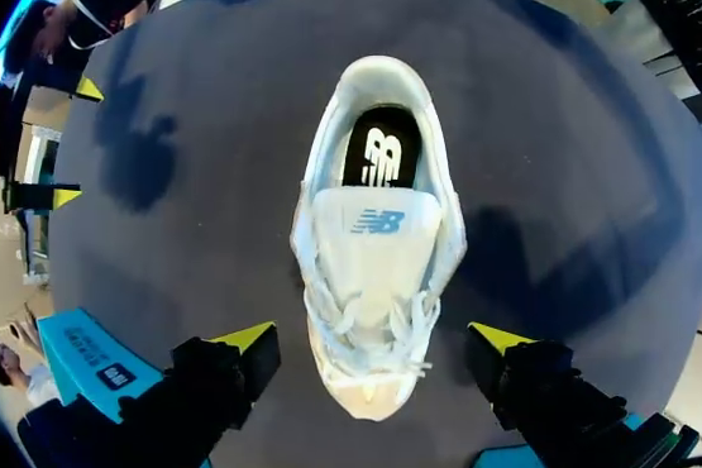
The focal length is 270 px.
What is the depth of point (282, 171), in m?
0.251
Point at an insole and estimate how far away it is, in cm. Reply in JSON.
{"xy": [385, 143], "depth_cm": 17.7}
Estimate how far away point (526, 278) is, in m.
0.238
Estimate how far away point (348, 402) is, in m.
0.184
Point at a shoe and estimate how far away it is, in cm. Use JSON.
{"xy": [380, 229], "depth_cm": 14.6}
